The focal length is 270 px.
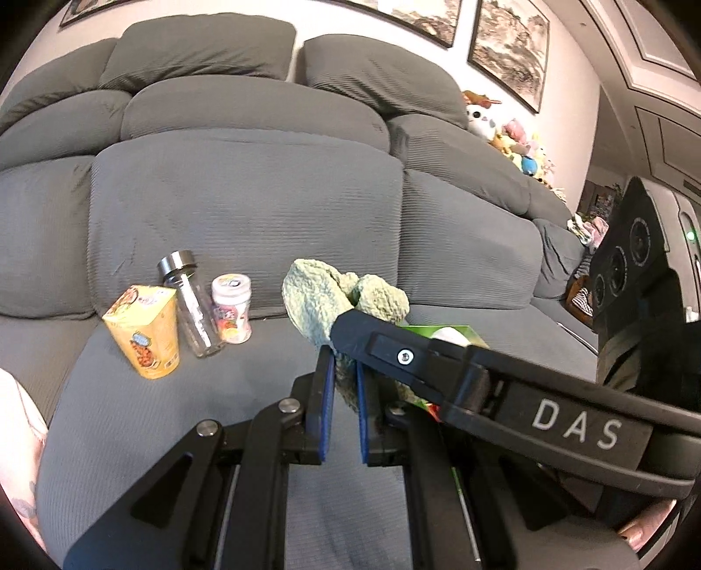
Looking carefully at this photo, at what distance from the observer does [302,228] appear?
1.494ft

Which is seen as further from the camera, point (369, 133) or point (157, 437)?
point (369, 133)

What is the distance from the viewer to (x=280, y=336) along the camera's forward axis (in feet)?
1.461

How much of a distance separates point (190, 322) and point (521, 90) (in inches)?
61.51

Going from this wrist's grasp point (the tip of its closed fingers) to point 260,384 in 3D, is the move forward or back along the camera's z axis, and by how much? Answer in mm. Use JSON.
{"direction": "forward", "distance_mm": 213}

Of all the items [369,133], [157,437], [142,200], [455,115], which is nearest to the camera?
[157,437]

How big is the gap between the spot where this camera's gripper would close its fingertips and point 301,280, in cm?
4.6

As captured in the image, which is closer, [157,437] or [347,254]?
[157,437]

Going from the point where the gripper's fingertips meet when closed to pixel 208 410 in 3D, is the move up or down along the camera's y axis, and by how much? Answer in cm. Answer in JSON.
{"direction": "down", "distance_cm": 12.4}

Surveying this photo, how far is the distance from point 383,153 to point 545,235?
806mm

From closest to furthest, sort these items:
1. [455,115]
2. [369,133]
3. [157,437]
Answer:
[157,437], [369,133], [455,115]

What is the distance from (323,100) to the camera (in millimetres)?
539

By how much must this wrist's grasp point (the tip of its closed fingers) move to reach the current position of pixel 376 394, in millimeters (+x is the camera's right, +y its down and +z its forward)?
(9, 1, -48)

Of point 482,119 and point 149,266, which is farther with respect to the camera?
point 482,119

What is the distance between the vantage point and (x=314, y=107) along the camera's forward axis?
1.718 ft

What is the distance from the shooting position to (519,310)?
2.581ft

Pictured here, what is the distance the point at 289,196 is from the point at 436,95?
0.624 m

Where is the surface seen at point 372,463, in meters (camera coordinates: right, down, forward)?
(0.006, 0.051, 0.064)

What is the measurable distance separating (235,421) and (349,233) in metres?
0.374

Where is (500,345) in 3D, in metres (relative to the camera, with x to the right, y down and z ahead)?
(0.357, 0.142, 0.554)

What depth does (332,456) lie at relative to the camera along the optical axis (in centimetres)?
26.6

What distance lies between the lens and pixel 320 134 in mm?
521

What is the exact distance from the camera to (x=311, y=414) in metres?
0.072

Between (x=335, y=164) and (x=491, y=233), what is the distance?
491 millimetres

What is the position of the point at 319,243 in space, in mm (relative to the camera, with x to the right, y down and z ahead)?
(-55, -76, 475)

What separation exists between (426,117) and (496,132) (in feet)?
1.375

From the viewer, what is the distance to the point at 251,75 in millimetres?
478
